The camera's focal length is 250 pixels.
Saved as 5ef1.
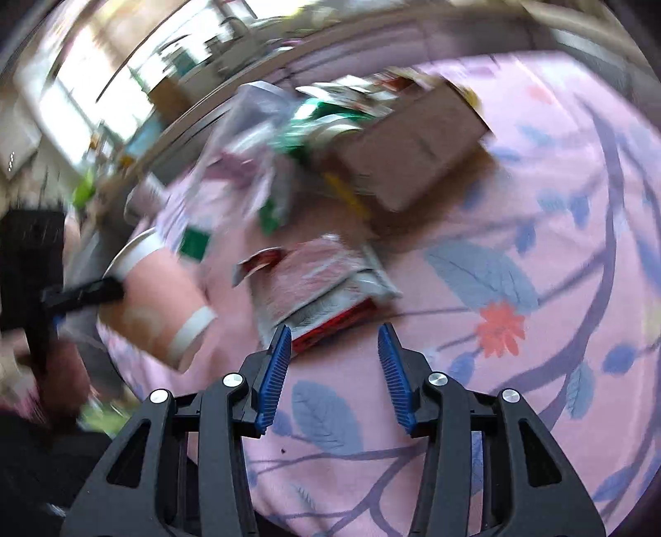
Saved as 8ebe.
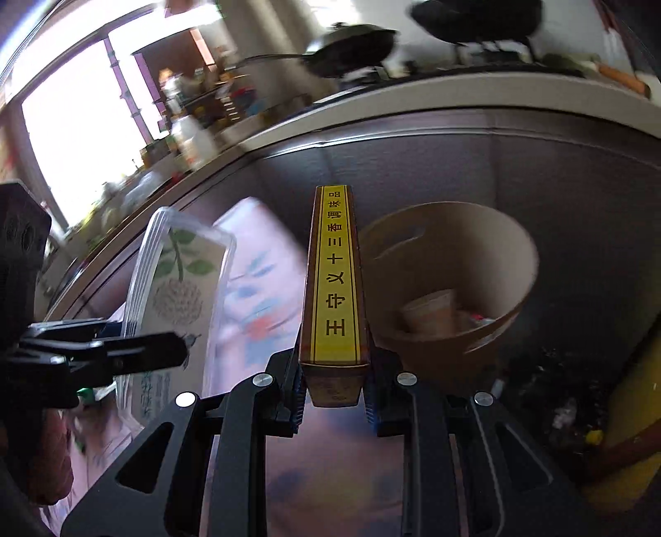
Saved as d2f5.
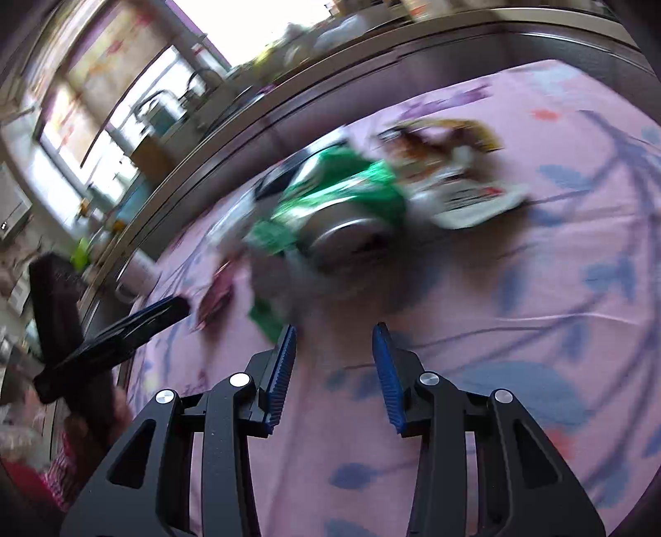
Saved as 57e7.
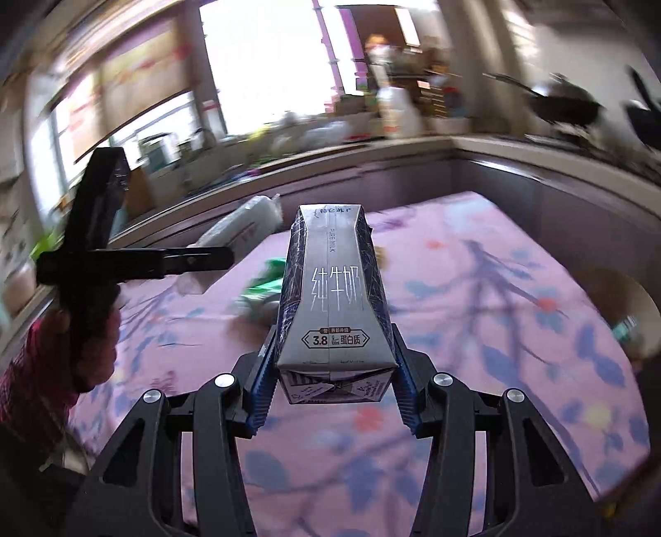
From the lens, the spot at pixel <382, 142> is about 82.5 cm away.
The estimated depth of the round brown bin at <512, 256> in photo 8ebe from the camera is 24.2 cm.
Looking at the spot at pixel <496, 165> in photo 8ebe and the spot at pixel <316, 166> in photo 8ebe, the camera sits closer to the spot at pixel <496, 165> in photo 8ebe.
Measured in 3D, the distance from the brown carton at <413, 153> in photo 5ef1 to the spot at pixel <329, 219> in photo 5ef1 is 8.2 cm.
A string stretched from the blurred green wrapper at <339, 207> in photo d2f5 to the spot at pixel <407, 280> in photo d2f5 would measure 6.1 cm.
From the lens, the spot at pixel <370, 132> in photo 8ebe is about 41.3 cm away.
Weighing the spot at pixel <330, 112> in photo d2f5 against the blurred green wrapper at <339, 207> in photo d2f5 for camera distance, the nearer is the blurred green wrapper at <339, 207> in photo d2f5.
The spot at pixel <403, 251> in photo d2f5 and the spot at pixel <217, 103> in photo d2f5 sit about 113.8 cm from each other.
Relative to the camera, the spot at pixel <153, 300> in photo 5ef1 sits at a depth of 13.2 cm.
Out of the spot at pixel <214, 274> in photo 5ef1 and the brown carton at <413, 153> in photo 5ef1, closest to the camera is the brown carton at <413, 153> in photo 5ef1.
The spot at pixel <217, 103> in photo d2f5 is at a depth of 85.3 cm.
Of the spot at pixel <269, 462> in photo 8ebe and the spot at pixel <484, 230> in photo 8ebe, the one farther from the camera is the spot at pixel <484, 230> in photo 8ebe.
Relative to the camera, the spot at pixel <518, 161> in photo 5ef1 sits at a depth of 13.9 cm.
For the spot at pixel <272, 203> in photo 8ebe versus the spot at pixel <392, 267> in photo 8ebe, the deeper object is the spot at pixel <272, 203> in photo 8ebe.
